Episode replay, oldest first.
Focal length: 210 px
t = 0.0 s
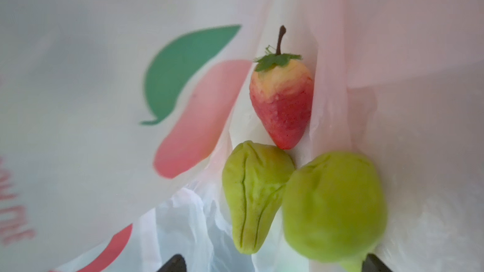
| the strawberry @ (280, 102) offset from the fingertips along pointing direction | 80 mm |
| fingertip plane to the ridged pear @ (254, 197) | 77 mm |
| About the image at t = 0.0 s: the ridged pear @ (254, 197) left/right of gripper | left |
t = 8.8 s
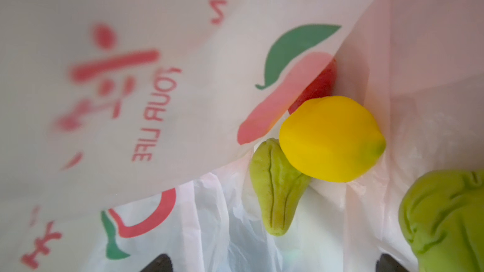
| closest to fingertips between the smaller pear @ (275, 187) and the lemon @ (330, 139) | the lemon |
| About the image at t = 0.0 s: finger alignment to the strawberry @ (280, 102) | 8 mm to the right, then 48 mm up |
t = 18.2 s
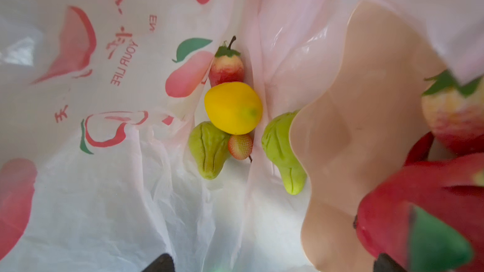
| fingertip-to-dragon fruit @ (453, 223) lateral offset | 78 mm to the right |
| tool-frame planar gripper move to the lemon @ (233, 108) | 45 mm to the left, then 11 mm up |
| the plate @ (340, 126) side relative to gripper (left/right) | right |
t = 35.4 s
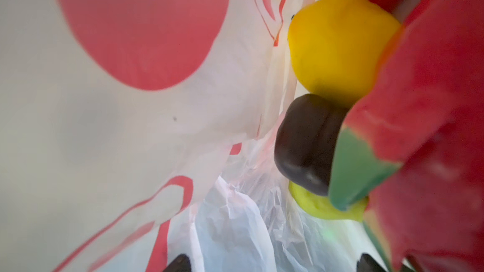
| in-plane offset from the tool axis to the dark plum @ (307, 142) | 23 mm to the right, then 34 mm up |
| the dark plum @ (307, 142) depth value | 123 mm |
